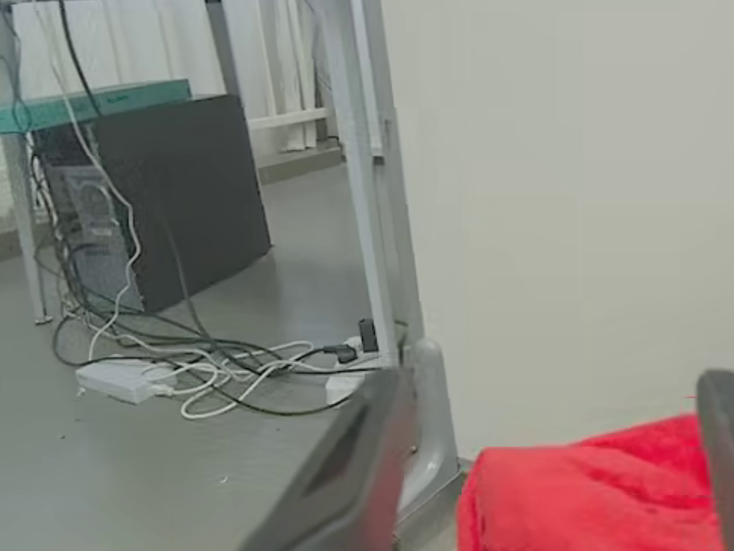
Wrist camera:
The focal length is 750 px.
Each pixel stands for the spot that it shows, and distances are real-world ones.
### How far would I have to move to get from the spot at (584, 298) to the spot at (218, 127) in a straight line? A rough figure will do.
approx. 144 centimetres

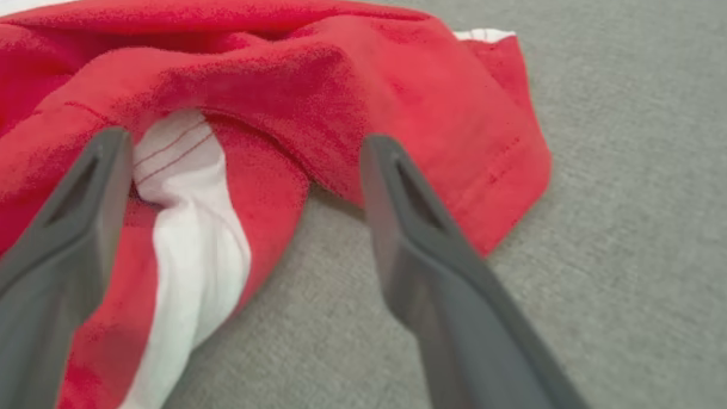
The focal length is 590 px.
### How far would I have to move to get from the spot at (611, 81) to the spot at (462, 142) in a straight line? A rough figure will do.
approx. 10 centimetres

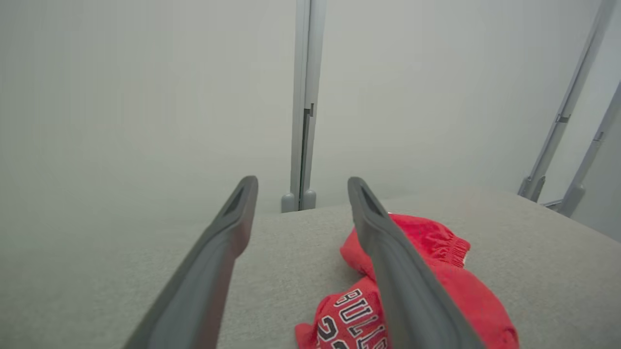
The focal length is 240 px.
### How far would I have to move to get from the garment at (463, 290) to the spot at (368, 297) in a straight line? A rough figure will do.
approx. 7 centimetres

